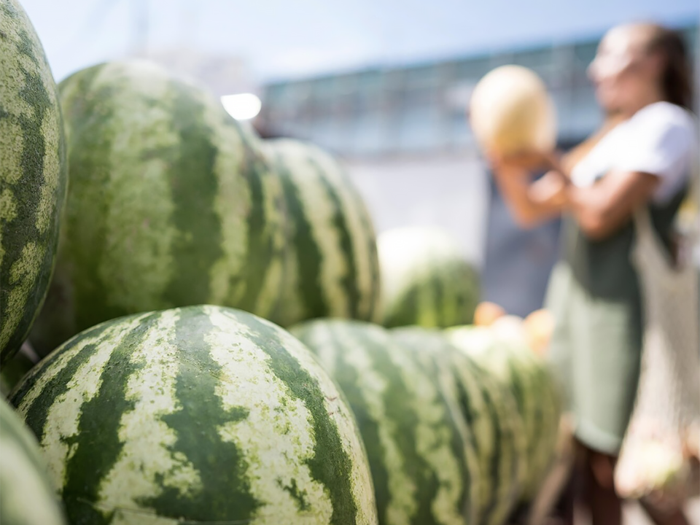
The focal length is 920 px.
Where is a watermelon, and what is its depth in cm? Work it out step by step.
Position in the image: (158, 205)
Edge pixels: (147, 63), (167, 308)
Size in pixels = sqrt((167 - 147)^2 + (308 - 63)^2) = 246 px
True size ≈ 22.0 cm
Distance from the camera = focal length * true size / size in pixels = 920 * 22.0 / 246 = 82.3 cm
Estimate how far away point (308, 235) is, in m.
0.973
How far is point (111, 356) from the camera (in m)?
0.703
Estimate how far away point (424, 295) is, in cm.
119.2
